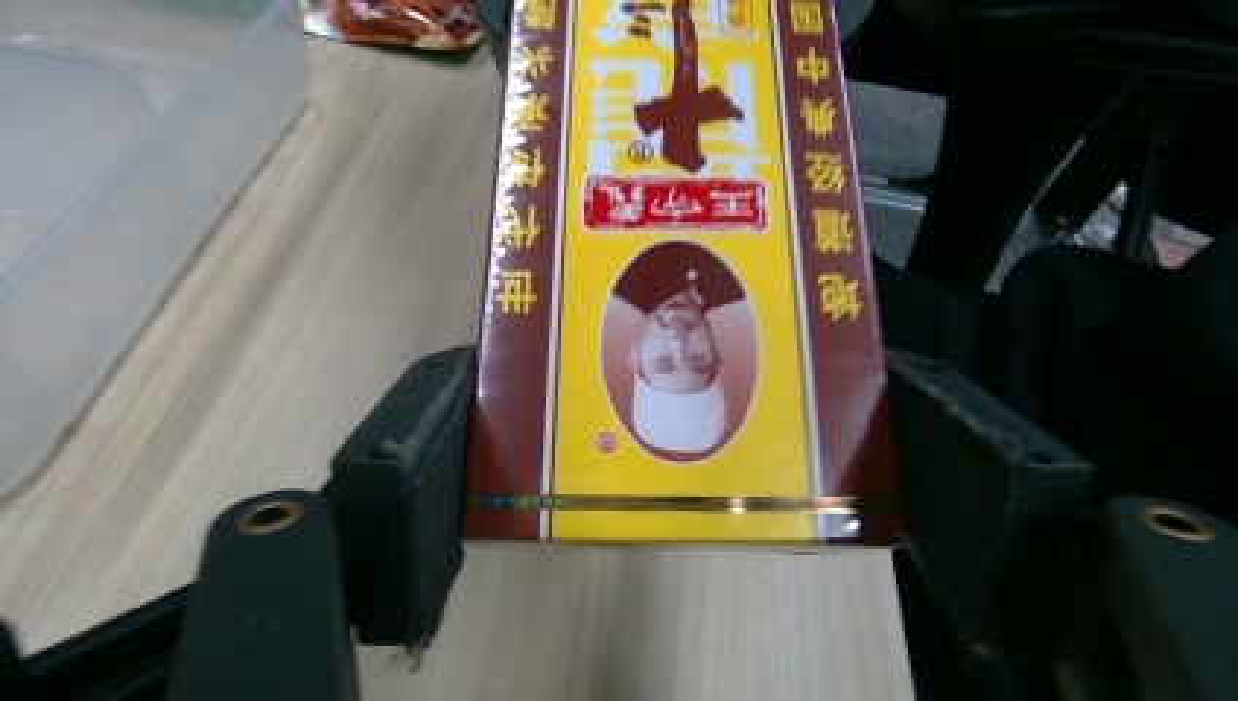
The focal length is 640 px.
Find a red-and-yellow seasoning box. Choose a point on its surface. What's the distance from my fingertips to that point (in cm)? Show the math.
Where the fingertips would meet: at (673, 393), depth ≈ 11.4 cm
Red-and-yellow seasoning box: at (681, 416), depth ≈ 8.1 cm
Ahead = object depth − fingertip depth = 8.1 − 11.4 = -3.3 cm
Right of the fingertips ≈ -0.2 cm
Down from the fingertips ≈ 0.1 cm
Distance = √(ahead² + right² + down²) = √((-3.3)² + (-0.2)² + 0.1²) = 3.3 cm
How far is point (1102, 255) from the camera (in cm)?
33.4
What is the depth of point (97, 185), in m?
0.158
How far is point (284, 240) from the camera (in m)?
0.225
